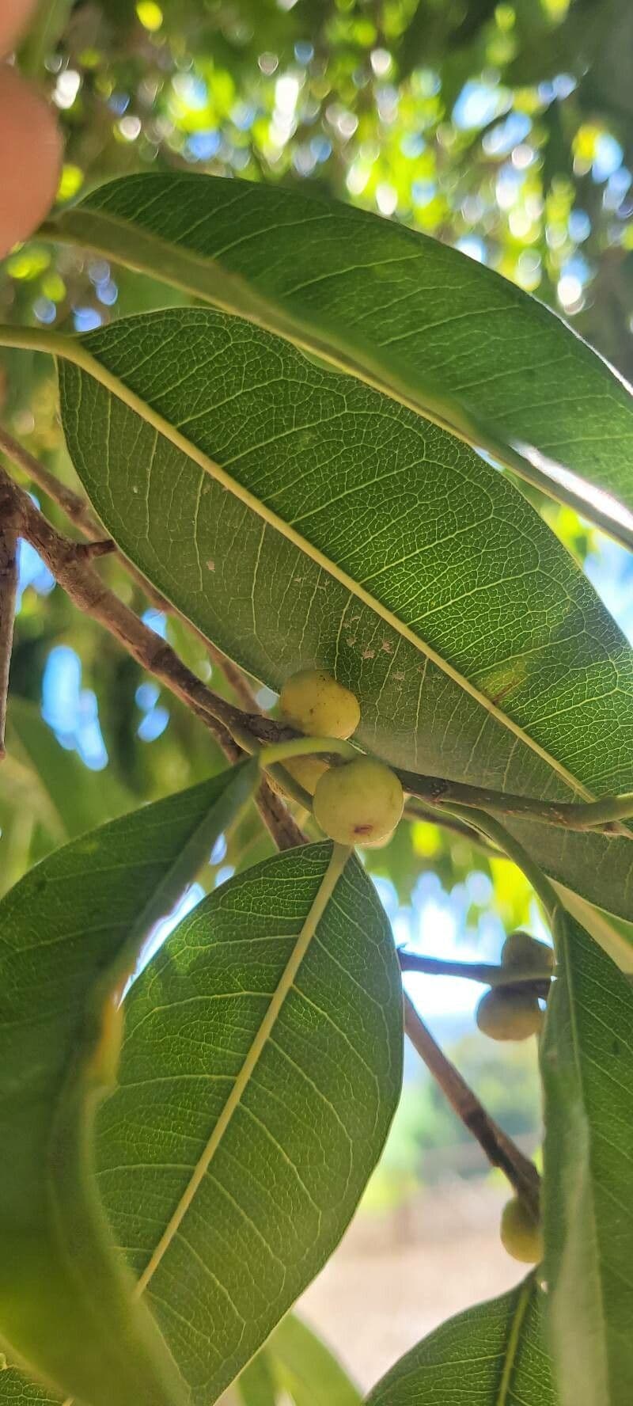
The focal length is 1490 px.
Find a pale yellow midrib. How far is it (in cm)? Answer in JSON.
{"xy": [278, 526], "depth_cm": 20.3}
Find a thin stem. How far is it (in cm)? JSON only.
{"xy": [475, 1111], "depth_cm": 22.8}
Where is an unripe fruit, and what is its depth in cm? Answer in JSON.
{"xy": [359, 802], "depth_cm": 18.2}
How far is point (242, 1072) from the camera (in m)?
0.200
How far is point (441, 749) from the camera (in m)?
0.208
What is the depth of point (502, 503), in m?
0.199
